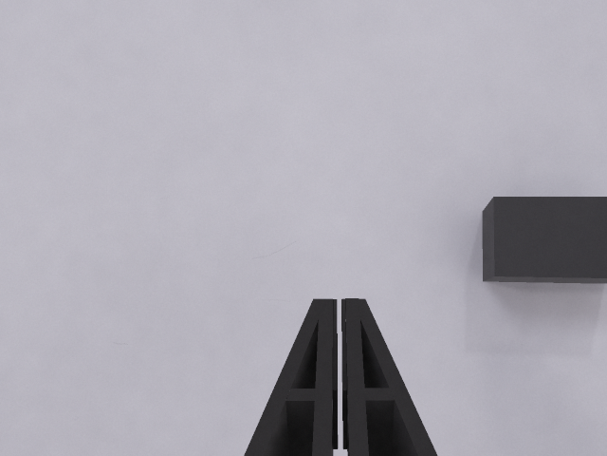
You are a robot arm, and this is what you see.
<question>Going by depth from the camera, is pixel (444, 324) the nearer one relative to the block at pixel (558, 239)? Write 1 for yes and 0 for no.</question>
<answer>0</answer>
<question>Is pixel (227, 161) less than 20 in out from the lens? Write 1 for yes and 0 for no.</question>
<answer>1</answer>
<question>Which is nearer to the camera, would you say: pixel (507, 267) or pixel (161, 58)? Tell me briefly.</question>
<answer>Checking pixel (507, 267) against pixel (161, 58), the one with less depth is pixel (507, 267).</answer>
<question>Length of the straight line joining pixel (463, 204) and the block at pixel (558, 239)? Tell me briefly.</question>
<answer>The distance of pixel (463, 204) from the block at pixel (558, 239) is about 1.7 in.</answer>
<question>Pixel (189, 181) from pixel (227, 161), distance? Tell me briefly.</question>
<answer>Pixel (189, 181) and pixel (227, 161) are 0.7 in apart.</answer>
<question>Measure how far pixel (444, 324) and pixel (507, 267) are from each other. Tell me briefly.</question>
<answer>Going straight from pixel (444, 324) to pixel (507, 267) covers 1.5 in.</answer>
<question>the depth at pixel (189, 181)? Tell me briefly.</question>
<answer>The z-distance from the camera to pixel (189, 181) is 9.6 in.</answer>
